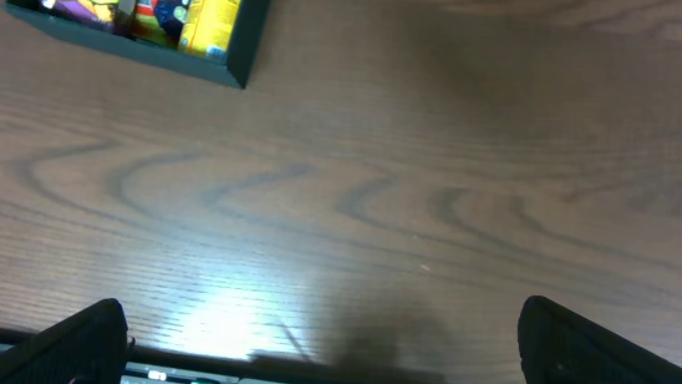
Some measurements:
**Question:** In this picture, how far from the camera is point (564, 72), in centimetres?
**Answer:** Point (564, 72) sits about 42.5 cm away.

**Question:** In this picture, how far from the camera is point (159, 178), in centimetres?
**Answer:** Roughly 39.8 cm from the viewpoint.

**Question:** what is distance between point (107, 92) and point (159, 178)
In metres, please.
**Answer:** Close to 0.104 m.

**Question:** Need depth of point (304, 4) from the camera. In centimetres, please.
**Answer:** I'd say 40.7 cm.

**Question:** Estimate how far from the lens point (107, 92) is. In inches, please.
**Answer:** Estimated at 15.5 in.

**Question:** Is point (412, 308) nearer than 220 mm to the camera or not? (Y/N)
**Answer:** N

